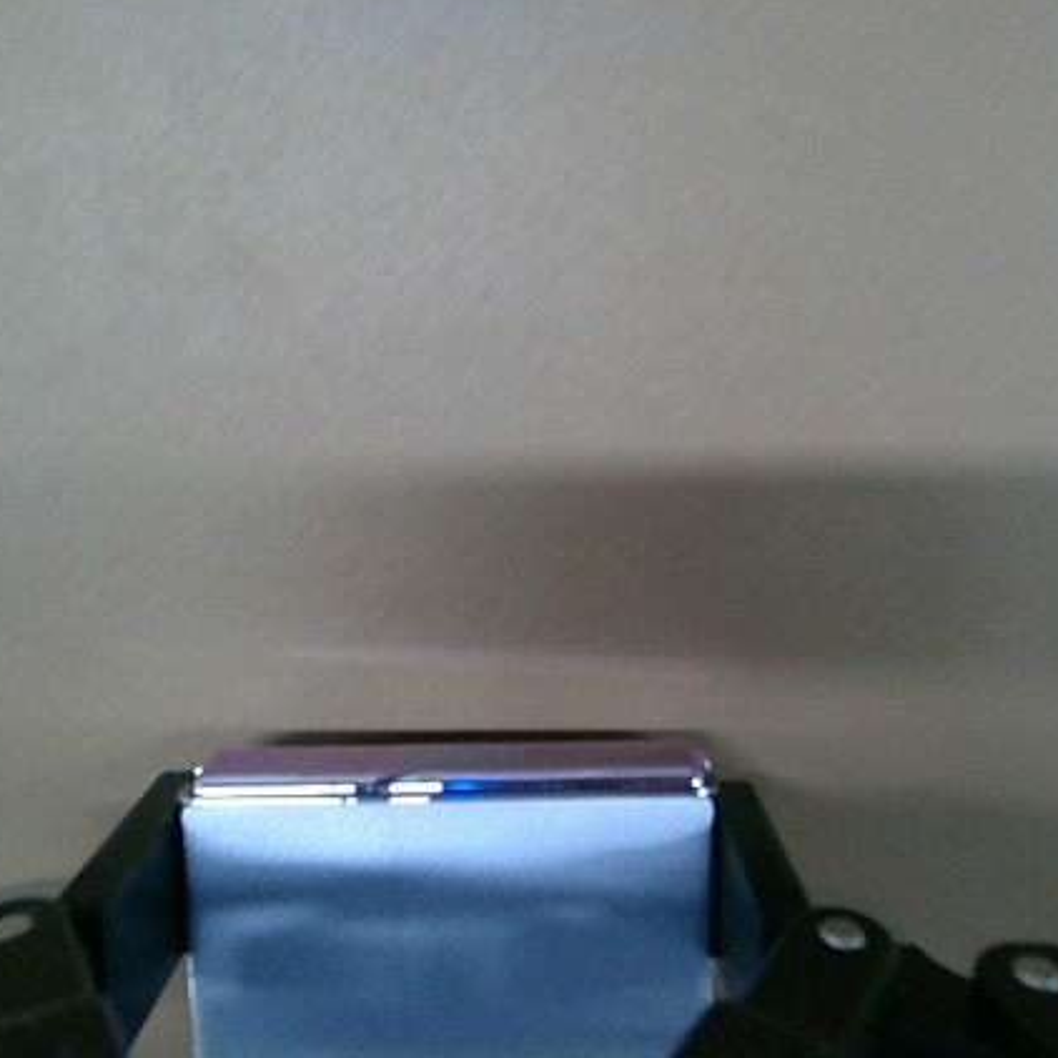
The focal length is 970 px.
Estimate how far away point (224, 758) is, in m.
0.145
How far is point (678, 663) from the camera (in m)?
0.152
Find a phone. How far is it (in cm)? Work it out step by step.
Pixel: (465, 896)
Opposite edges: (189, 897), (708, 897)
Span in the image = 708 − 189 = 519 px
True span ≈ 7.3 cm
Depth = focal length × true span / span in the image = 970 × 7.3 / 519 = 13.6 cm
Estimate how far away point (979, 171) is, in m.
0.143
